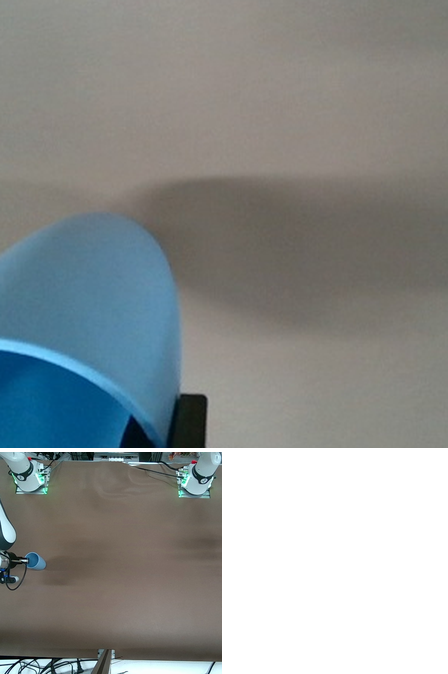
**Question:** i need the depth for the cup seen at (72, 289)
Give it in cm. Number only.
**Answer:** 15.0

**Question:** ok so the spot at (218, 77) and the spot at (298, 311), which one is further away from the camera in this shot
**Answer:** spot at (298, 311)

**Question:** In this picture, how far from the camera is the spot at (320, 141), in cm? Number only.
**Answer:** 23.4

